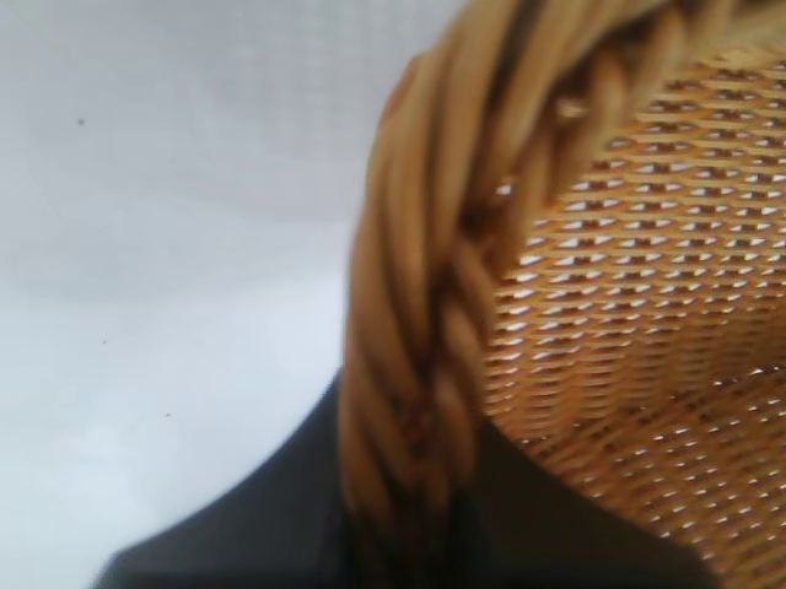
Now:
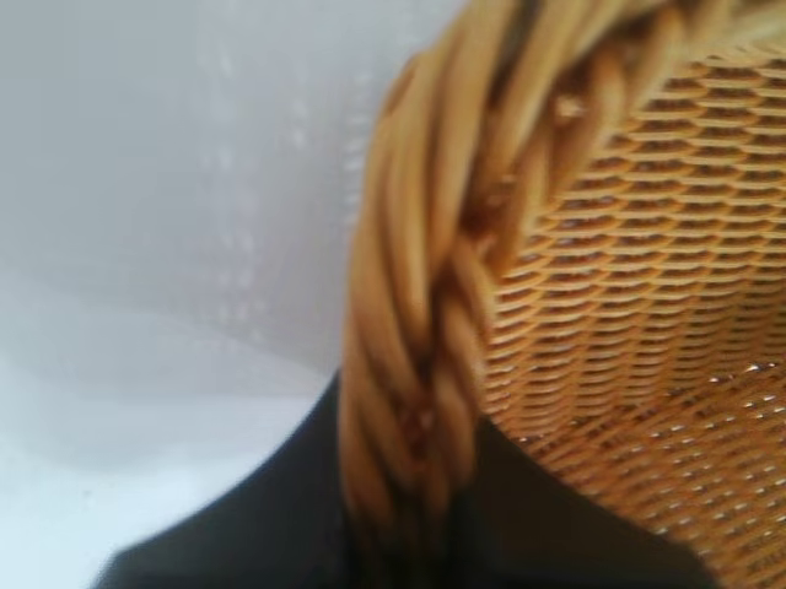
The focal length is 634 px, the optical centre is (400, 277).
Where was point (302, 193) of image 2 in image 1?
[334, 154]
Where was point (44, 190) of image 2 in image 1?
[171, 98]
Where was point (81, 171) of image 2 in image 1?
[199, 93]
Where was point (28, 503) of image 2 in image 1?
[62, 343]
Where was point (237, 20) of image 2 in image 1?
[326, 26]
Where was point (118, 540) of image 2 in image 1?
[113, 404]
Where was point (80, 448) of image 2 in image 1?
[118, 306]
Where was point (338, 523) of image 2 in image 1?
on the gripper
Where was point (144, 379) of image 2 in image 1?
[184, 263]
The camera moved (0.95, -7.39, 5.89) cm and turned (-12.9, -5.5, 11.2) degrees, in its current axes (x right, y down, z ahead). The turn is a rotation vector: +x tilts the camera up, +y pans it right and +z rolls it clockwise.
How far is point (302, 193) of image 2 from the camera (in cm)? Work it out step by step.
Match in image 1: (334, 154)
Lens distortion: small
Corrected for the turn = (334, 154) rotated by (12.9, 5.5, -11.2) degrees = (354, 9)
Disparity in y = 9 - 193 = -184 px
Pixels from centre = 9 - 277 = -268 px
Depth = (focal length * move down - pixels from centre * move ahead) / disparity = (634 * (-7.39) - (-268) * 5.89) / (-184) = (-4685.26 - (-1578.52)) / (-184) = -3106.74 / (-184) = 16.9 cm
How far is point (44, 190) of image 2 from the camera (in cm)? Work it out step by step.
Match in image 1: (171, 98)
Lens distortion: small
Corrected for the turn = (171, 98) rotated by (12.9, 5.5, -11.2) degrees = (175, -13)
Disparity in y = -13 - 190 = -203 px
Pixels from centre = -13 - 277 = -290 px
Depth = (focal length * move down - pixels from centre * move ahead) / disparity = (634 * (-7.39) - (-290) * 5.89) / (-203) = (-4685.26 - (-1708.1)) / (-203) = -2977.16 / (-203) = 14.7 cm
